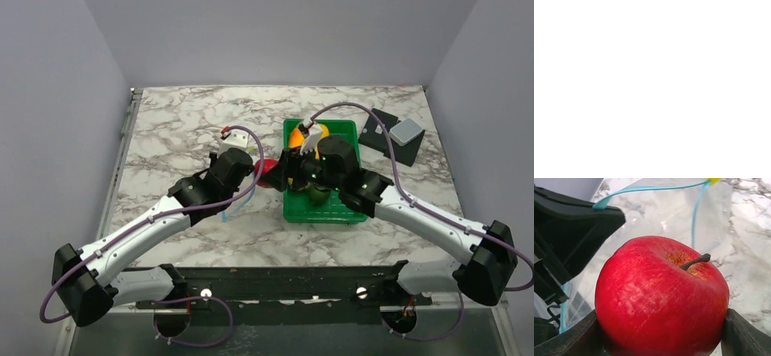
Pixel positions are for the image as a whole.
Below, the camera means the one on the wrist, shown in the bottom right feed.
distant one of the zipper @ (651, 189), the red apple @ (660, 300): zipper
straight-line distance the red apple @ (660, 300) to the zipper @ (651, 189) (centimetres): 44.0
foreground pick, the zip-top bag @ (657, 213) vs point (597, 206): point (597, 206)
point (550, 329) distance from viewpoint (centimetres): 44.2
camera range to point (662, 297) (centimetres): 10.6
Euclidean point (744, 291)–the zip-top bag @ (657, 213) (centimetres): 23.4
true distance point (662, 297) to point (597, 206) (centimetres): 14.8
